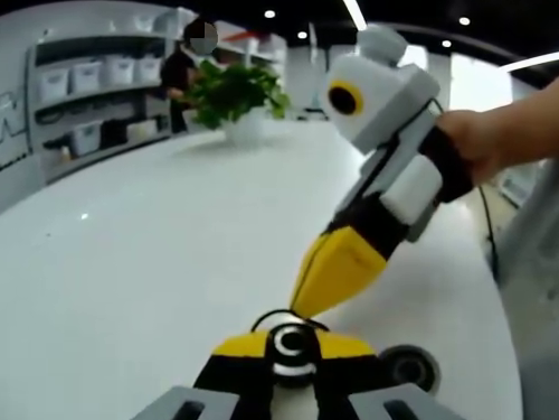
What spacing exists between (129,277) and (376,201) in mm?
216

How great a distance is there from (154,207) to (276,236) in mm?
207

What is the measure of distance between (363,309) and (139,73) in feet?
7.95

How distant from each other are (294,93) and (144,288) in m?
5.35

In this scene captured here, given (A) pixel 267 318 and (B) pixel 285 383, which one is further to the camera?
(A) pixel 267 318

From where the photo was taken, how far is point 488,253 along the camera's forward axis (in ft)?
0.65

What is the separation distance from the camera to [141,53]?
1918mm

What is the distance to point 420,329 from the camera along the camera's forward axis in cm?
13.1

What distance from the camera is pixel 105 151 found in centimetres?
159.9

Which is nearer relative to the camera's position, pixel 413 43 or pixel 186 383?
pixel 186 383

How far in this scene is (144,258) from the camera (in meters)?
0.21

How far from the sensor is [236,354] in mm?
80

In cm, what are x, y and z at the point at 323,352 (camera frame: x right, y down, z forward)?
(1.8, 5.8, 8.5)

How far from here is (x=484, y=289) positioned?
152 mm

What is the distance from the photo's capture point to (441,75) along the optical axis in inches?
138.85

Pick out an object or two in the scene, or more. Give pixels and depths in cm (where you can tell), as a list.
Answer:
- thin black rubber ring (276, 317)
- wheel (290, 345): 10.9 cm
- green plant (235, 93): 64.8 cm

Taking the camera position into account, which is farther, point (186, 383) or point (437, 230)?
point (437, 230)

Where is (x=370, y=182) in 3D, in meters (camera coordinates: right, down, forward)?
(0.061, -0.019, 0.151)
